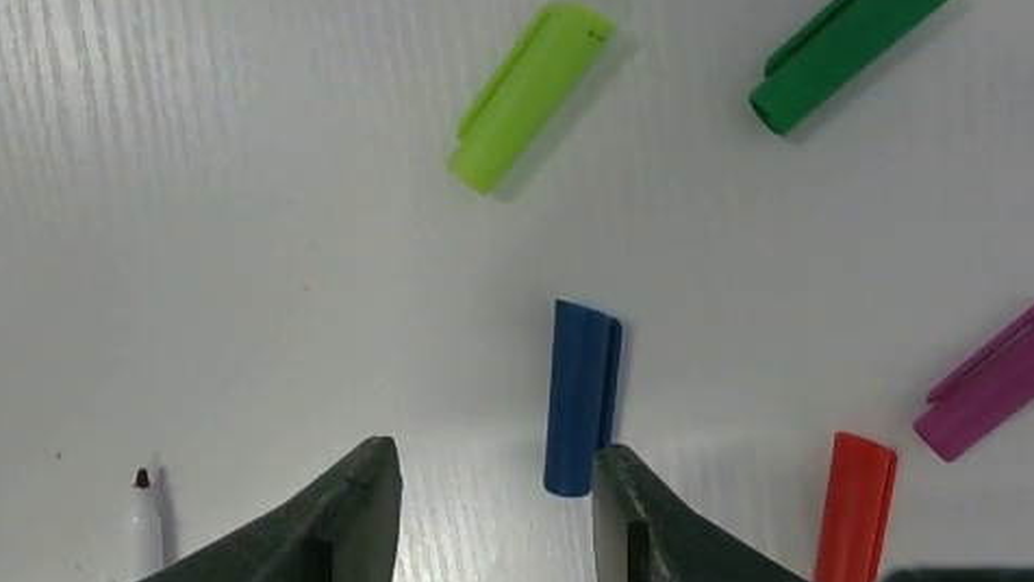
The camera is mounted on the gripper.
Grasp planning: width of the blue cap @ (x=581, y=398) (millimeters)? That'd be about 14 millimeters.
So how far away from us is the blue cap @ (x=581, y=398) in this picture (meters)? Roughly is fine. 0.18 meters from the camera.
